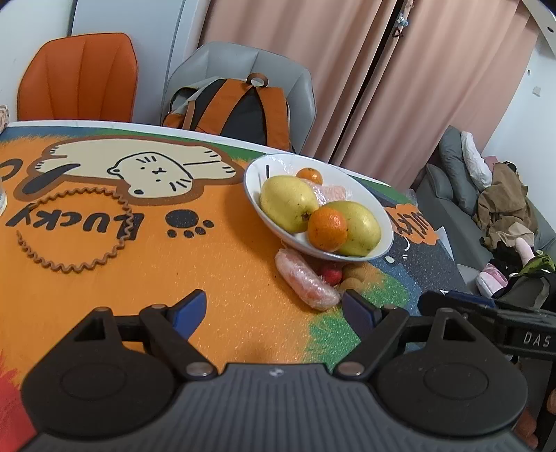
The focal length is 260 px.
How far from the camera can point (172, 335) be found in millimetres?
75

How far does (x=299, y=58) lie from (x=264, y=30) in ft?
0.826

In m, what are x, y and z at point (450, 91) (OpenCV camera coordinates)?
(1.272, -1.009, 1.340)

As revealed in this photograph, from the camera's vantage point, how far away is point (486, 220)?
4.753ft

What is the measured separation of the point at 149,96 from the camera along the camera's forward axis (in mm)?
828

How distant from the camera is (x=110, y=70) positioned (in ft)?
2.083

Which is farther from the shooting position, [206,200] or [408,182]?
[408,182]

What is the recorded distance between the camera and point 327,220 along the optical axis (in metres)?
0.234

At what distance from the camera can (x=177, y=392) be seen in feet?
0.164

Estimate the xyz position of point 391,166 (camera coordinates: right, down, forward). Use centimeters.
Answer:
(88.3, -49.4, 176.4)

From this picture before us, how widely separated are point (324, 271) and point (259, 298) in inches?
2.87

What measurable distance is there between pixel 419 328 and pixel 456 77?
2.040 metres

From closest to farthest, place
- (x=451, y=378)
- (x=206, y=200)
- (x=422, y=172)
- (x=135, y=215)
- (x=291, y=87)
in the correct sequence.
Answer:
1. (x=451, y=378)
2. (x=135, y=215)
3. (x=206, y=200)
4. (x=291, y=87)
5. (x=422, y=172)

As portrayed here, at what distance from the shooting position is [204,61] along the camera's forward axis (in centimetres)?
65.3

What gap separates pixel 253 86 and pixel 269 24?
2.551ft

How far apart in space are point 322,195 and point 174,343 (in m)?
0.291

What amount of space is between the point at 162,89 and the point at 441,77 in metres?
1.712

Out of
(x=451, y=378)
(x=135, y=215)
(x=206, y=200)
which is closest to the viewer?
(x=451, y=378)

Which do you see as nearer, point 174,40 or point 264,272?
point 264,272

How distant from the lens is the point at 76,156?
0.939ft

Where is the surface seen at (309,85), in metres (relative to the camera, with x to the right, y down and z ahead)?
(0.110, -0.458, 0.711)

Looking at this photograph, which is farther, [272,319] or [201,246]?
[201,246]

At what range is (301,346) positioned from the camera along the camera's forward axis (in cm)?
20.5
